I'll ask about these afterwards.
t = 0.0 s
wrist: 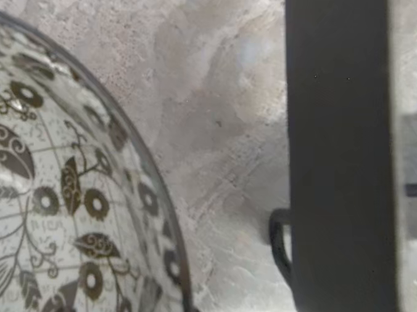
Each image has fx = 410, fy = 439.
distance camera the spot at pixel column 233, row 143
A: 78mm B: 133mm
B: 133mm
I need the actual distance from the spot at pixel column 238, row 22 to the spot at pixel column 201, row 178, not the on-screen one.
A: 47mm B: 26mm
A: 47mm
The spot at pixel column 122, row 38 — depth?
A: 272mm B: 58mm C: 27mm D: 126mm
D: 126mm
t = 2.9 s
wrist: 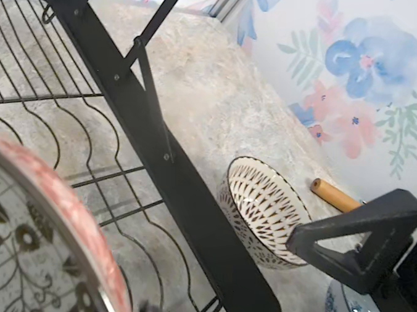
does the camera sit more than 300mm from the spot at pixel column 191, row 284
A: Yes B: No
A: Yes
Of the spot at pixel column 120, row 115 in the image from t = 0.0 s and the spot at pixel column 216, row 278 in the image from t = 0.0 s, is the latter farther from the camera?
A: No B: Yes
B: Yes
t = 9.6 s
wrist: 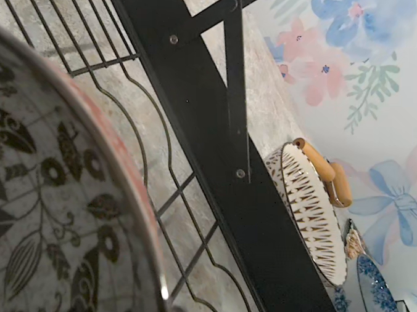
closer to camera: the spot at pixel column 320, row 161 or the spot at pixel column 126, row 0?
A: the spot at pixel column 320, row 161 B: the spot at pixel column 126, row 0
B: the spot at pixel column 126, row 0
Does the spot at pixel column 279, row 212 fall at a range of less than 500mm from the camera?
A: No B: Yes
B: Yes
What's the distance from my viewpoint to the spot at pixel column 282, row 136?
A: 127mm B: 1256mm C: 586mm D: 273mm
C: 586mm
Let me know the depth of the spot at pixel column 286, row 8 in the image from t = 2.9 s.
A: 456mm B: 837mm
B: 837mm
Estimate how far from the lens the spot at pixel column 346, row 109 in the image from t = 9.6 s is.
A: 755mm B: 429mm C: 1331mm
A: 755mm
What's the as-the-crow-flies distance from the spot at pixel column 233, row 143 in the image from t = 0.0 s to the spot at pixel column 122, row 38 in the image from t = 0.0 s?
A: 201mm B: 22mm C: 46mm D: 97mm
C: 46mm
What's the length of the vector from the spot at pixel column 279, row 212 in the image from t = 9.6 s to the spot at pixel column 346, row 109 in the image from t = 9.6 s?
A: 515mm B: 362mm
A: 515mm
